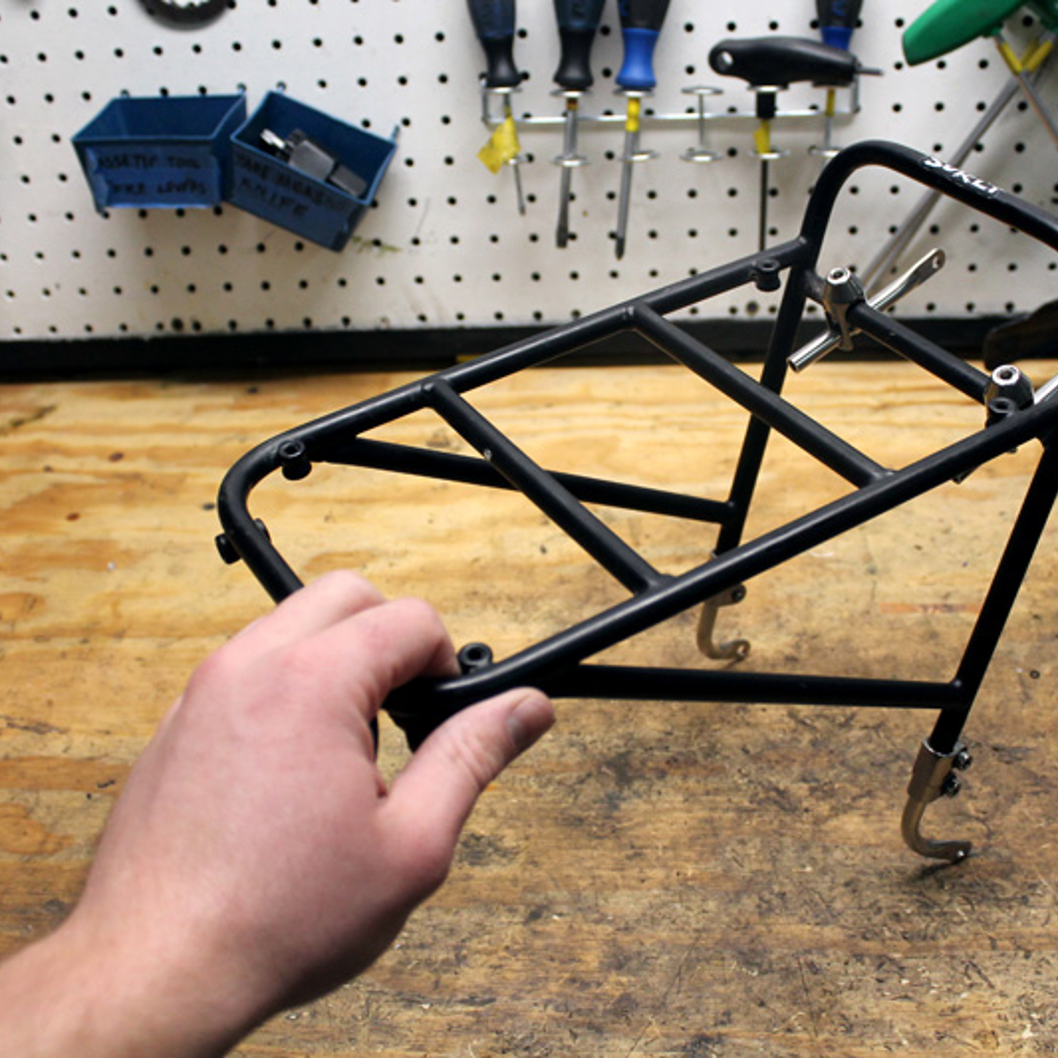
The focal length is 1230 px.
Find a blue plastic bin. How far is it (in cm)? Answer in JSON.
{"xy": [159, 149], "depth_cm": 77.6}
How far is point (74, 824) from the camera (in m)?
0.590
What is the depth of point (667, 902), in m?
0.556
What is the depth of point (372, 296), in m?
0.923
